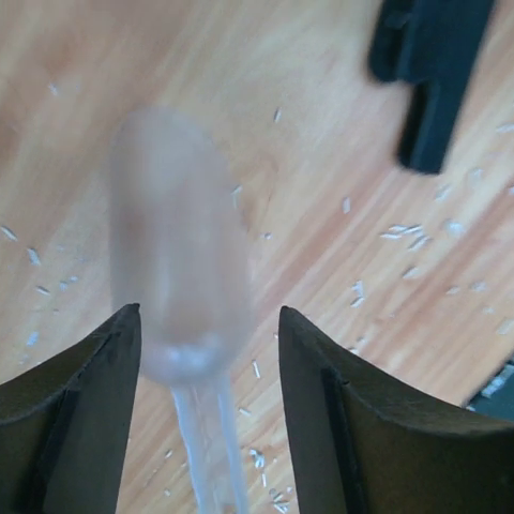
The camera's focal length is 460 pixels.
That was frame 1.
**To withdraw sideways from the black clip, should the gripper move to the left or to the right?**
left

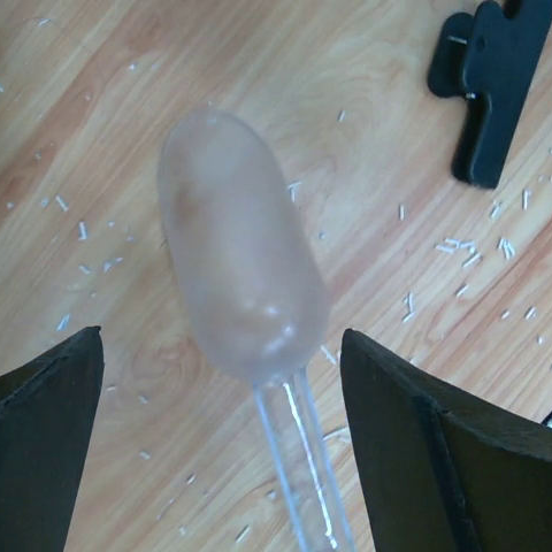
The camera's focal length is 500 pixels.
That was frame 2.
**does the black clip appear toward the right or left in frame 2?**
right

